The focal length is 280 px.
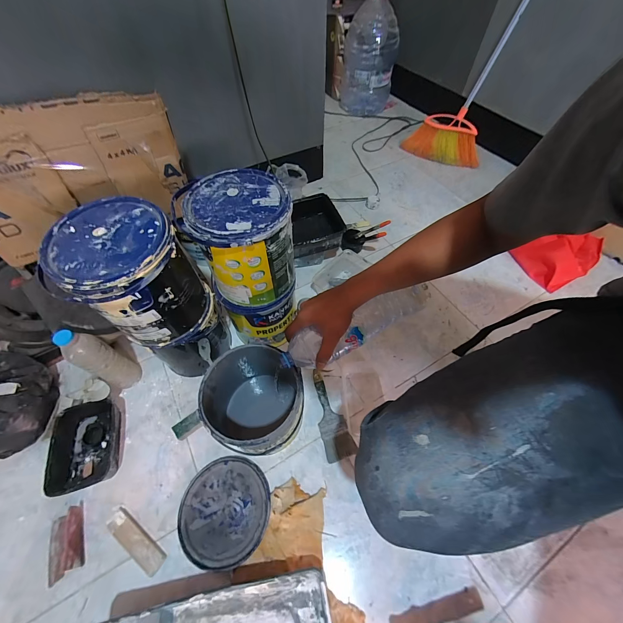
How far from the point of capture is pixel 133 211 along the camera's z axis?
44.2 cm

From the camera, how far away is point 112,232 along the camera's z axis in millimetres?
421

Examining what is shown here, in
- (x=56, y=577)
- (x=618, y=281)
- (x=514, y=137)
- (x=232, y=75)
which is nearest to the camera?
(x=618, y=281)

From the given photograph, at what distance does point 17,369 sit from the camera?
629 mm

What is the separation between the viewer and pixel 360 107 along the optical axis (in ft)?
4.64

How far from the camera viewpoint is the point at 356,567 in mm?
507

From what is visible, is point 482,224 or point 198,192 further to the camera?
point 198,192

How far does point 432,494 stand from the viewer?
0.29 metres

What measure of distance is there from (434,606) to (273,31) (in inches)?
56.27

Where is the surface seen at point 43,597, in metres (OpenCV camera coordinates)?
(-0.475, 0.508, 0.494)

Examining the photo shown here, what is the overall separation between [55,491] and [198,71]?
0.96 meters

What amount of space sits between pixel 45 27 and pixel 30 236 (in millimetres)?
458

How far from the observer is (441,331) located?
0.77 meters

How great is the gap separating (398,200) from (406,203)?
0.113 ft

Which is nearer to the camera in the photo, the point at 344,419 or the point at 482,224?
the point at 482,224

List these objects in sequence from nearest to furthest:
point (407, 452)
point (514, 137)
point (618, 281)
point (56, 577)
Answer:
1. point (407, 452)
2. point (618, 281)
3. point (56, 577)
4. point (514, 137)

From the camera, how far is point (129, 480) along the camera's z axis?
0.59 meters

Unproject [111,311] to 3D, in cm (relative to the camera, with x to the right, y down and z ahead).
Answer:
(-31.3, 0.0, 43.6)

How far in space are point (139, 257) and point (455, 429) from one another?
46.6cm

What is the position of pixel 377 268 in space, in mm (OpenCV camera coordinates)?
(112, -73, 469)

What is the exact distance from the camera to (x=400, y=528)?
11.92 inches

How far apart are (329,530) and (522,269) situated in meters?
0.90

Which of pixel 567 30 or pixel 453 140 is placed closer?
pixel 567 30
